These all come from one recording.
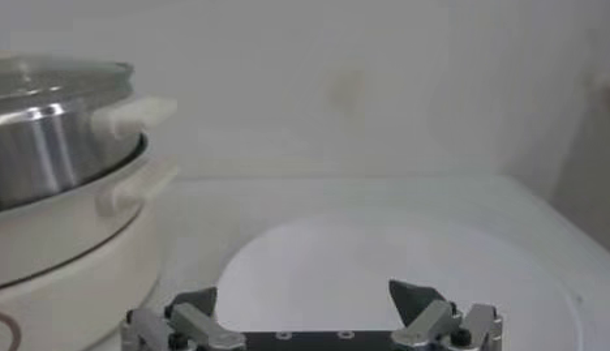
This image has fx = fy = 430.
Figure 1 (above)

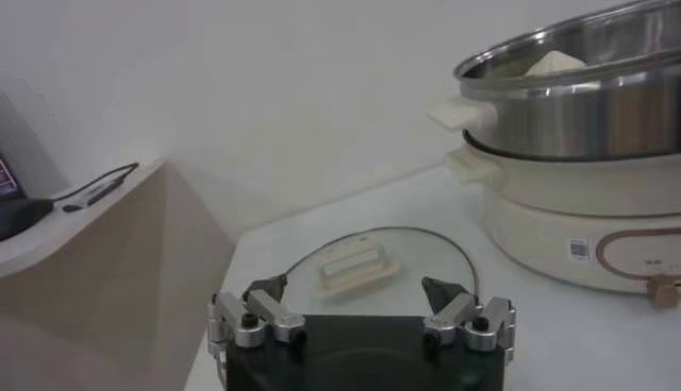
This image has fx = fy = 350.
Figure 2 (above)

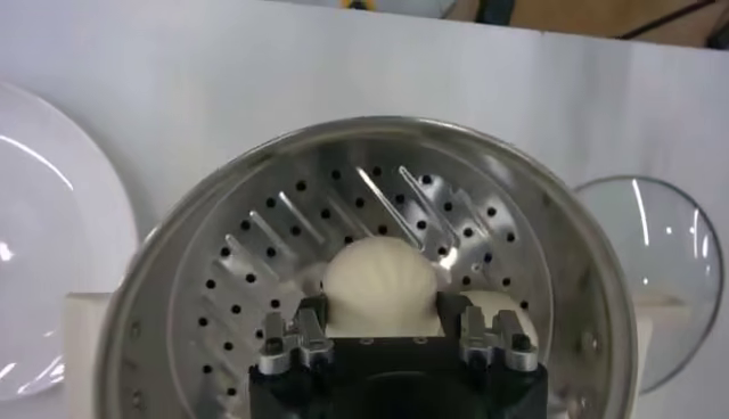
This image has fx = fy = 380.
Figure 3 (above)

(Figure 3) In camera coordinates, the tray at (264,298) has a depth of 25.9 cm.
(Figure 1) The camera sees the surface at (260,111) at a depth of 69.0 cm.
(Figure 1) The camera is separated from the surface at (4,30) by 63.8 cm.
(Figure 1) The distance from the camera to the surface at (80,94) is 31.4 cm.
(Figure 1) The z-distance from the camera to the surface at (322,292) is 42.2 cm.
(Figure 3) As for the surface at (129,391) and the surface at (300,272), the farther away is the surface at (300,272).
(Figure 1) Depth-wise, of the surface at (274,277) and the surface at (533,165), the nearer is the surface at (274,277).
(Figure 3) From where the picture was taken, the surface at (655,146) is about 44.2 cm away.
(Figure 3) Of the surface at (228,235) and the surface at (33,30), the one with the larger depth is the surface at (33,30).
